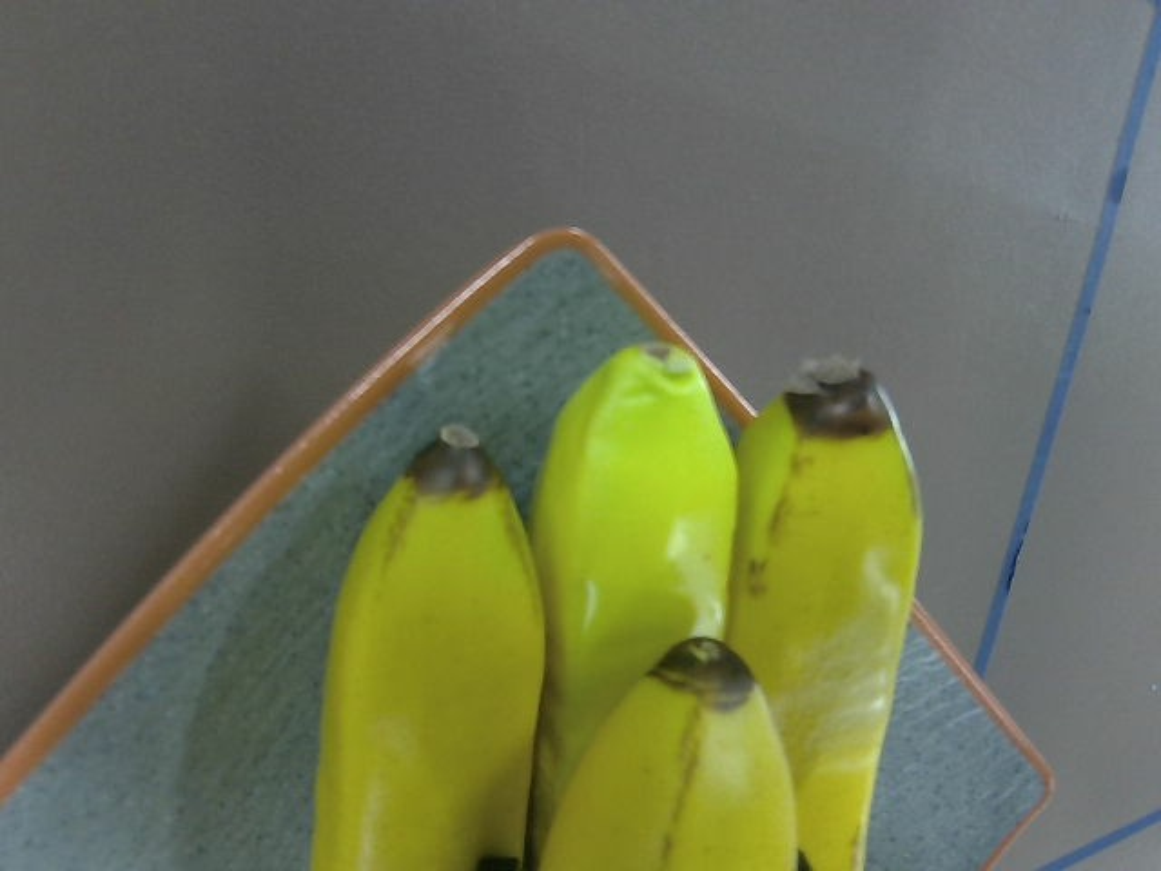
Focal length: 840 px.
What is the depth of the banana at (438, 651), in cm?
11.9
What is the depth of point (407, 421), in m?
0.143
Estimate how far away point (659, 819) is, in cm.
10.9
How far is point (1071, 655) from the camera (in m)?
0.397
